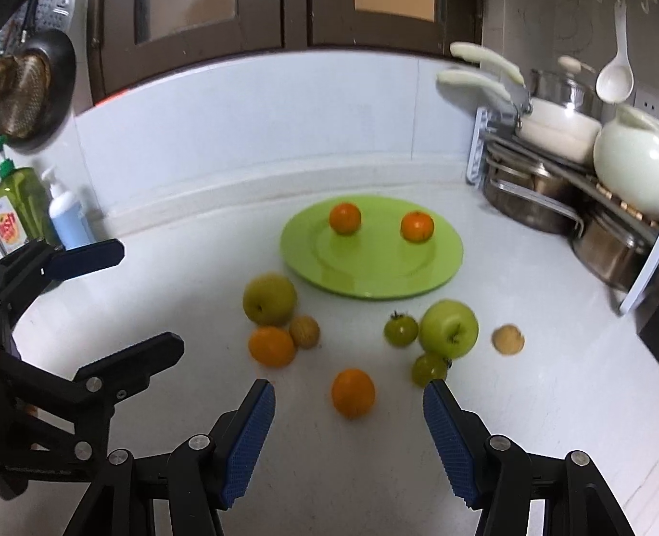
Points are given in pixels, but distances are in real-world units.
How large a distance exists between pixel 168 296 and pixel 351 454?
0.27 meters

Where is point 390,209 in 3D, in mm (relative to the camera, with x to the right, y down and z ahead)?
(87, -86, 418)

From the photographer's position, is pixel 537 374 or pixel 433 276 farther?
pixel 433 276

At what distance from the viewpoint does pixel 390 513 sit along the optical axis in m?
0.14

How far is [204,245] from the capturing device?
1.295 ft

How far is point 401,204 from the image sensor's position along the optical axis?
0.42 meters

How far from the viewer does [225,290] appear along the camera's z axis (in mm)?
316

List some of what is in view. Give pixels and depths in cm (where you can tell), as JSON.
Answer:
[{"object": "green plate", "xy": [374, 271], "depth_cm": 32.0}, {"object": "green apple", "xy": [449, 328], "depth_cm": 20.9}, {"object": "pan", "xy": [28, 93]}]

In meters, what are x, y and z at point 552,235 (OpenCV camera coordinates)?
(0.380, -0.069, 0.405)

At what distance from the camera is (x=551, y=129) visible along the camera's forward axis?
0.32 m

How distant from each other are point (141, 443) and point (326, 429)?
6.15 inches

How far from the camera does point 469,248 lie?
363 millimetres

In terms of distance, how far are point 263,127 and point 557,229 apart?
51.5 centimetres

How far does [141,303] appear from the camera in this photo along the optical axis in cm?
30.6

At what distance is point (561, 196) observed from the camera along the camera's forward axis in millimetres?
356

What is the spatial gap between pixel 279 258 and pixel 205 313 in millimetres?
112

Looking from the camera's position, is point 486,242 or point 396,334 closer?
point 396,334
